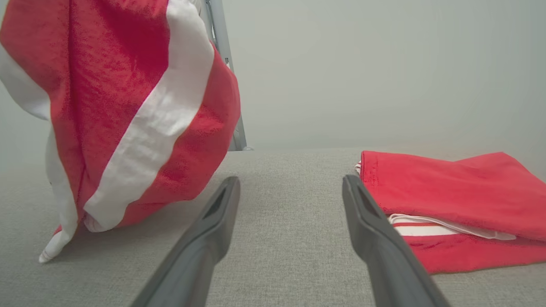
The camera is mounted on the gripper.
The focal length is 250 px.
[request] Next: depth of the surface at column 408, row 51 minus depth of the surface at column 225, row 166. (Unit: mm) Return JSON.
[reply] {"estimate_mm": 188}
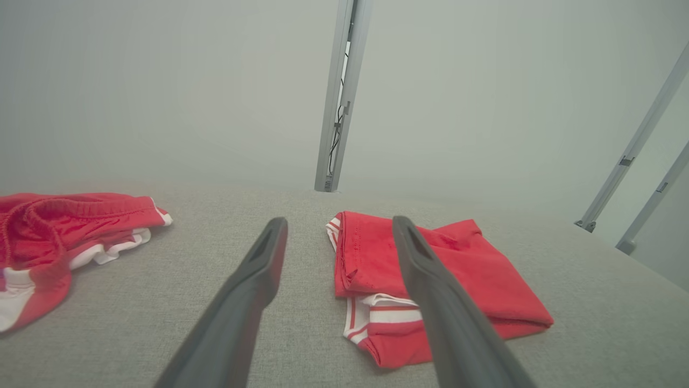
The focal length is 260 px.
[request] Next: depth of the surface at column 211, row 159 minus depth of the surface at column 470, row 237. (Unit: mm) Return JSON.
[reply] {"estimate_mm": 376}
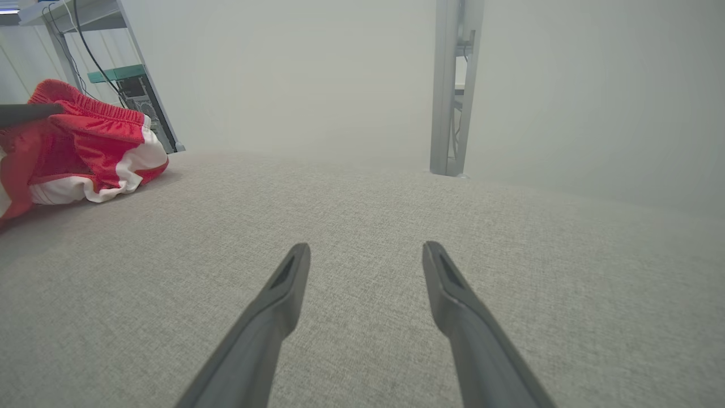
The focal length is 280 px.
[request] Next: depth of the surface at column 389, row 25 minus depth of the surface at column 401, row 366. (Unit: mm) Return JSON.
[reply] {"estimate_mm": 381}
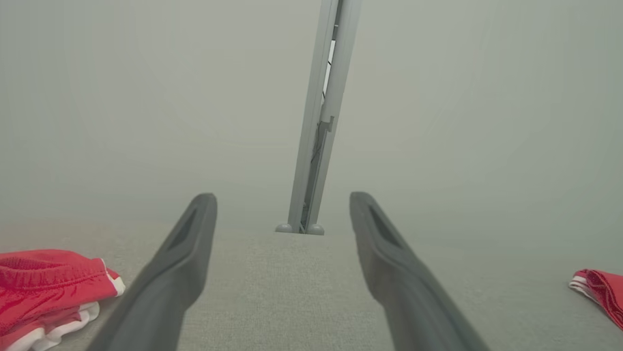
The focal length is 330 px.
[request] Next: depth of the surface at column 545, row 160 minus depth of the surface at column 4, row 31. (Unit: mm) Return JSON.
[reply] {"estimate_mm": 236}
